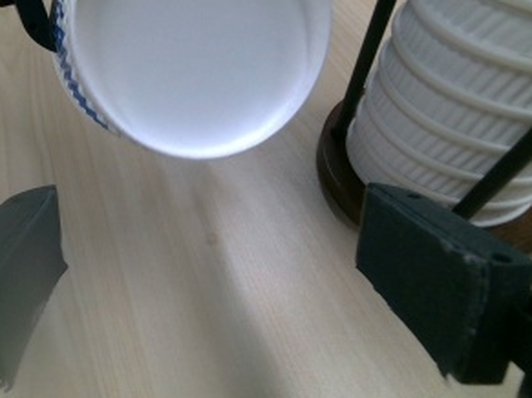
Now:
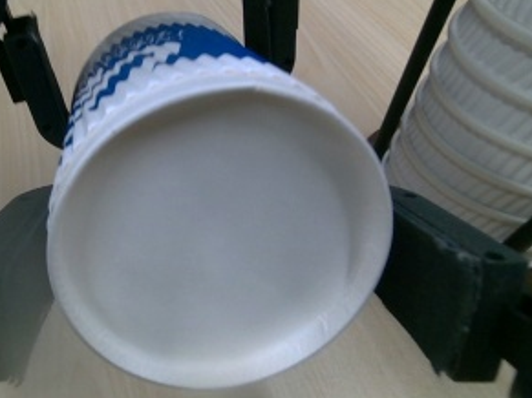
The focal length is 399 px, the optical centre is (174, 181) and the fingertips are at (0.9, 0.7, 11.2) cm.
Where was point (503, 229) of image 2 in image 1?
[462, 186]
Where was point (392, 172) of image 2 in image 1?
[358, 138]
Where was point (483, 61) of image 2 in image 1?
[440, 12]
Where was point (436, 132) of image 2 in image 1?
[398, 91]
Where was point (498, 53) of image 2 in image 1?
[455, 4]
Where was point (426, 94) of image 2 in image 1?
[389, 52]
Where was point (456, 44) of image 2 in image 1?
out of view
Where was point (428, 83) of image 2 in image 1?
[391, 41]
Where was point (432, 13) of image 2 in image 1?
out of view
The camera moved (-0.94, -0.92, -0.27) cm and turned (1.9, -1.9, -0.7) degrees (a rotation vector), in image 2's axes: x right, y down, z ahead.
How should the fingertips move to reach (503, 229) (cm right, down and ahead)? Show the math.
Match in image 1: (462, 186)
Lens distortion: small
Corrected for the turn = (462, 186) rotated by (-1.9, 1.9, 0.7) degrees = (483, 203)
Shift in y = 203 - 229 = -26 px
Pixels from centre = 203 - 181 = 22 px
Depth = (focal length * move down - pixels from centre * move ahead) / shift = (399 * (-0.92) - 22 * (-0.27)) / (-26) = (-367.08 - (-5.94)) / (-26) = -361.14 / (-26) = 13.9 cm
Right of the camera = (x - centre x) * depth / focal length = (503 - 174) * 13.9 / 399 = 11.5 cm
Down from the camera = (y - centre y) * depth / focal length = (229 - 181) * 13.9 / 399 = 1.7 cm
Offset = (right, down, depth) - fingertips = (11.5, 1.7, 13.9) - (0.9, 0.7, 11.2) = (10.6, 1.0, 2.7) cm
Is that point where the fingertips would close? no
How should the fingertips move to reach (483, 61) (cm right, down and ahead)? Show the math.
Match in image 1: (440, 12)
Lens distortion: small
Corrected for the turn = (440, 12) rotated by (-1.9, 1.9, 0.7) degrees = (458, 27)
Shift in y = 27 - 61 = -34 px
Pixels from centre = 27 - 181 = -154 px
Depth = (focal length * move down - pixels from centre * move ahead) / shift = (399 * (-0.92) - (-154) * (-0.27)) / (-34) = (-367.08 - 41.58) / (-34) = -408.66 / (-34) = 12.0 cm
Right of the camera = (x - centre x) * depth / focal length = (483 - 174) * 12.0 / 399 = 9.3 cm
Down from the camera = (y - centre y) * depth / focal length = (61 - 181) * 12.0 / 399 = -3.6 cm
Offset = (right, down, depth) - fingertips = (9.3, -3.6, 12.0) - (0.9, 0.7, 11.2) = (8.4, -4.3, 0.8) cm
Is that point where the fingertips would close? no
